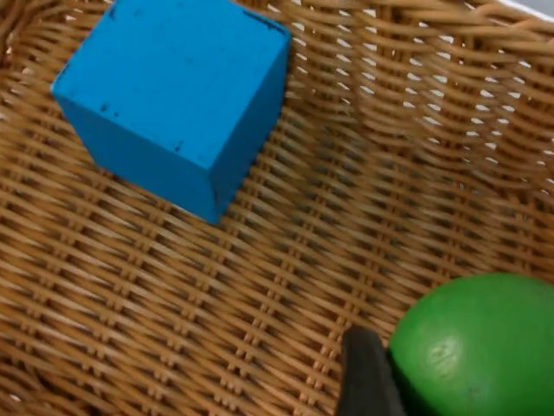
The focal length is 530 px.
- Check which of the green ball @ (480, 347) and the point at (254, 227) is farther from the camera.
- The point at (254, 227).
